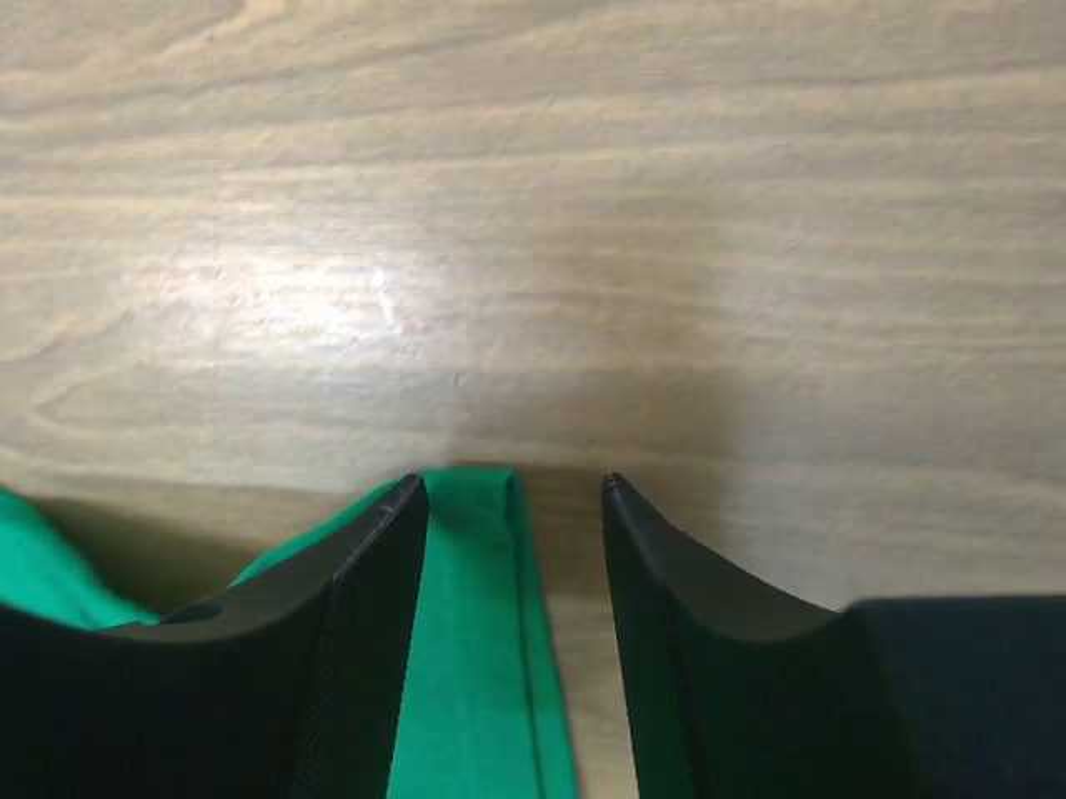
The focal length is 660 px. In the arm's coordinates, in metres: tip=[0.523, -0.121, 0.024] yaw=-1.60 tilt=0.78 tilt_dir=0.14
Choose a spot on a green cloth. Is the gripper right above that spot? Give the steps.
Green cloth: pixel (483, 733)
Where the gripper would land: (516, 483)
Offset right in the picture ≈ -0.010 m
Offset up in the picture ≈ -0.065 m
Picture right, in the arm's axes = (cos(yaw), sin(yaw)) = (cos(-1.60), sin(-1.60)) = (-0.029, -1.000)
Picture up, in the arm's axes = (-sin(yaw), cos(yaw)) = (1.000, -0.029)
Move = offset right × picture right + offset up × picture up = -0.010 × (-0.029, -1.000) + (-0.065) × (1.000, -0.029) = (-0.065, 0.012) m
Target = tip + move = (0.523, -0.121) + (-0.065, 0.012) = (0.458, -0.109) m
Distance to move = √((-0.065)² + 0.012²) = 0.066 m
Lined up (within 0.02 m)? 0.066 ≥ 0.02, so no
